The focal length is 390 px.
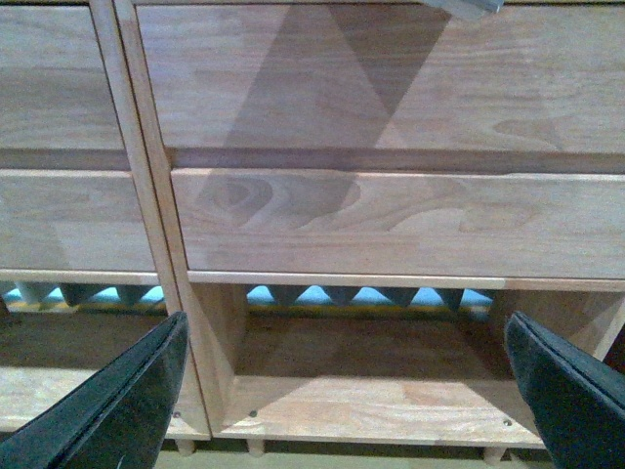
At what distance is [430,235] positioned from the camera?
0.442 m

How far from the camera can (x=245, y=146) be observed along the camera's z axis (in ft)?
1.292

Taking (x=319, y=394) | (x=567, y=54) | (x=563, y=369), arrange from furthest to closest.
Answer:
1. (x=319, y=394)
2. (x=567, y=54)
3. (x=563, y=369)

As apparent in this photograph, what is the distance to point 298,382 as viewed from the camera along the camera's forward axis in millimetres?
760

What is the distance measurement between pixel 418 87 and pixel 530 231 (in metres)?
0.212

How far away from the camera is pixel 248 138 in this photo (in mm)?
389

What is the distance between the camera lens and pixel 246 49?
344mm

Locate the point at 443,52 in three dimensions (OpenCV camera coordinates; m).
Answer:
(0.116, -0.164, 0.340)

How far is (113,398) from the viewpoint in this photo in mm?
69

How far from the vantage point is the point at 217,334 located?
2.079ft

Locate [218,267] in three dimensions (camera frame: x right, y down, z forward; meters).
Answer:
(-0.116, 0.035, 0.478)

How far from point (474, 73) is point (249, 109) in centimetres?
21.0

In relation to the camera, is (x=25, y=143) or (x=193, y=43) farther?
(x=25, y=143)

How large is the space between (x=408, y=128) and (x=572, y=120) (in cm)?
15.5

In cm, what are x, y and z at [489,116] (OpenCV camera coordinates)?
(16.9, -11.6, 36.8)

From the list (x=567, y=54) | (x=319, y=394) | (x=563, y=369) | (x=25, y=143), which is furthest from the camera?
(x=319, y=394)

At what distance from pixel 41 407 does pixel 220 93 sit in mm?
684

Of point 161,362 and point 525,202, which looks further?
point 525,202

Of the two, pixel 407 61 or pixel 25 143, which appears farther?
pixel 25 143

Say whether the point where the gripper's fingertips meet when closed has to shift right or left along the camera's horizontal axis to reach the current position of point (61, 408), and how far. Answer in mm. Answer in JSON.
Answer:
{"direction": "left", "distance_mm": 51}

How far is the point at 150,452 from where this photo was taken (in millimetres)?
83

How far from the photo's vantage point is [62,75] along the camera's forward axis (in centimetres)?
36.5

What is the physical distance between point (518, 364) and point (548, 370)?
0.48 inches

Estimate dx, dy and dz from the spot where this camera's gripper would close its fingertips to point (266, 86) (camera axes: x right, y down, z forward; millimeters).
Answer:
(-51, -164, 261)

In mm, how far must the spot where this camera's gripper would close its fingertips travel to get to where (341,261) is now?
365

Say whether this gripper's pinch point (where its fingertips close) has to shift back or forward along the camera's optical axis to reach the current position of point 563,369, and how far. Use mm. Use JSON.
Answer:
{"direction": "back", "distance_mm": 21}

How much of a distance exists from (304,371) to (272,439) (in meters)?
0.144
